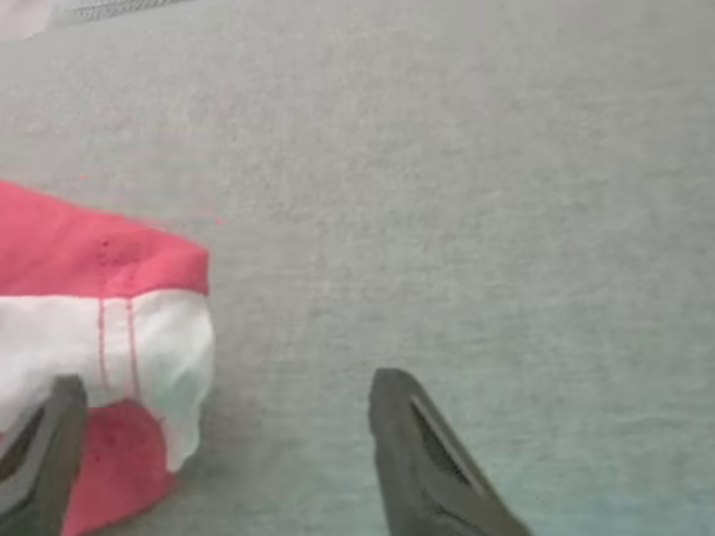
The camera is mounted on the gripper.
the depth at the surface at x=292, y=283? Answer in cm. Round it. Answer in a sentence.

The photo places the surface at x=292, y=283 at a depth of 17 cm.

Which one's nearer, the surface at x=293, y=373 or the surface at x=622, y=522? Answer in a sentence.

Between the surface at x=293, y=373 and the surface at x=622, y=522, the one that comes first in depth is the surface at x=622, y=522.

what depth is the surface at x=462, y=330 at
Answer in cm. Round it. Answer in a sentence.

The distance from the camera to the surface at x=462, y=330 is 15 cm.

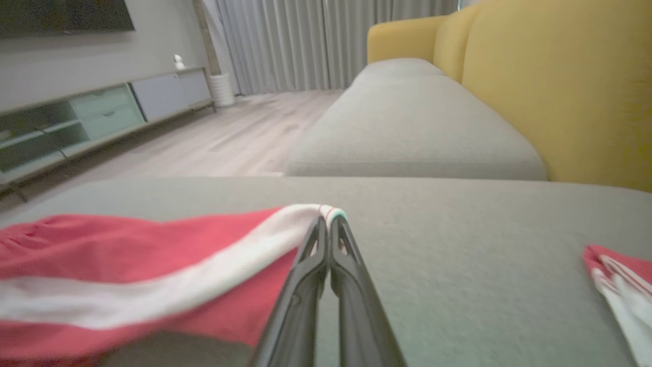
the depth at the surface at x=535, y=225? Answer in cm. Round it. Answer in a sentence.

The photo places the surface at x=535, y=225 at a depth of 25 cm.

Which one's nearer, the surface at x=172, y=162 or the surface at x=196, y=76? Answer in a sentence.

Between the surface at x=172, y=162 and the surface at x=196, y=76, the one that comes first in depth is the surface at x=172, y=162.

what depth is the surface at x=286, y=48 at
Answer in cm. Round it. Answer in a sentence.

The distance from the camera to the surface at x=286, y=48 is 332 cm.

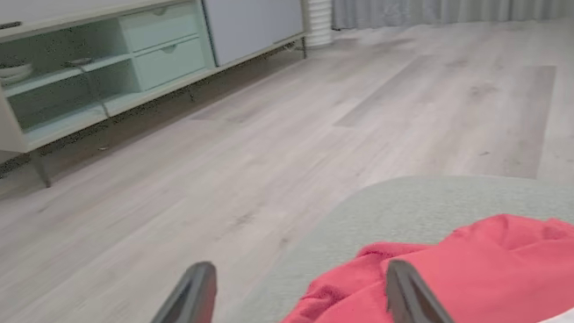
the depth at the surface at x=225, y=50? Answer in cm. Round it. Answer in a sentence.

The photo places the surface at x=225, y=50 at a depth of 226 cm.

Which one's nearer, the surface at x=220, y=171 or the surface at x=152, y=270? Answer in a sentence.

Between the surface at x=220, y=171 and the surface at x=152, y=270, the one that comes first in depth is the surface at x=152, y=270.

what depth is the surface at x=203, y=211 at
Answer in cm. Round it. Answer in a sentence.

The distance from the camera to the surface at x=203, y=211 is 120 cm.

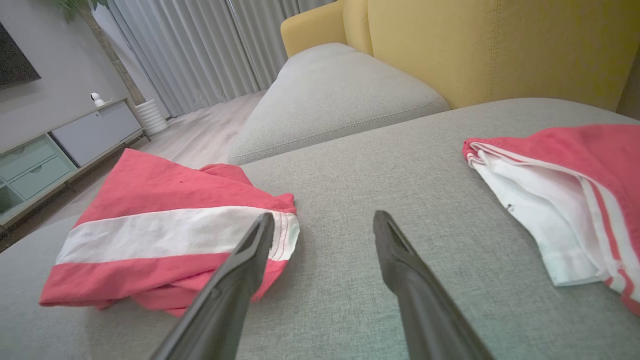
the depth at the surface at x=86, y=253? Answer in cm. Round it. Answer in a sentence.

The photo places the surface at x=86, y=253 at a depth of 18 cm.

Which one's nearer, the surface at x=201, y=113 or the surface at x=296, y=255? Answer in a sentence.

Between the surface at x=201, y=113 and the surface at x=296, y=255, the one that comes first in depth is the surface at x=296, y=255.

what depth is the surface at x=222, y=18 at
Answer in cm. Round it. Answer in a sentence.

The distance from the camera to the surface at x=222, y=18 is 296 cm.

